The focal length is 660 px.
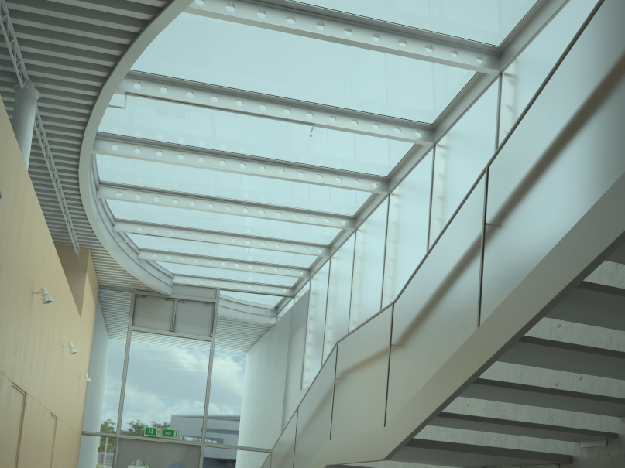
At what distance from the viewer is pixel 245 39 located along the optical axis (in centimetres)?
804

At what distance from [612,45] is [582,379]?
2830mm

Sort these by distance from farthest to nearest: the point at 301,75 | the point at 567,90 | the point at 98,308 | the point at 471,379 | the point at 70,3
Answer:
1. the point at 98,308
2. the point at 301,75
3. the point at 70,3
4. the point at 471,379
5. the point at 567,90

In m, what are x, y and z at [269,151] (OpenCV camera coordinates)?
(-0.63, -1.14, 10.44)

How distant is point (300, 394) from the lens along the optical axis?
47.9 ft

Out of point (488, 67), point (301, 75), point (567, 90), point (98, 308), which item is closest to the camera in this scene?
point (567, 90)

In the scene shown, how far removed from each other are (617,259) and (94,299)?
45.6 feet

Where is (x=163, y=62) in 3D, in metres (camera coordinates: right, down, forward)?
(-1.69, -1.85, 8.49)

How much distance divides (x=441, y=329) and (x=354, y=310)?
7.62 m

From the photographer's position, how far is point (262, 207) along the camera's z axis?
12.4 m

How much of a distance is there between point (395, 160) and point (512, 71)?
302cm

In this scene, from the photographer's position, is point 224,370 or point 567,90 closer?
point 567,90

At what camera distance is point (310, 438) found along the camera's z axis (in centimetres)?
699

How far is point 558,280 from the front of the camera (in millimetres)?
3063

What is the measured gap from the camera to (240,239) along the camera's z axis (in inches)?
546

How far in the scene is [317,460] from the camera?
6443 millimetres

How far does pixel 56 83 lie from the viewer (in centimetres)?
807

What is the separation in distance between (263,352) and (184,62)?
9455mm

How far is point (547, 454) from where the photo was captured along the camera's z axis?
4900 millimetres

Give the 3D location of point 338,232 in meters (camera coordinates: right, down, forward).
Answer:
(0.50, -0.01, 13.52)

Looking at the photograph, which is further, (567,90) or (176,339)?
(176,339)

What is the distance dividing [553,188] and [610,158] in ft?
1.35

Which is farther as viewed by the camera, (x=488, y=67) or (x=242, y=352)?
(x=242, y=352)
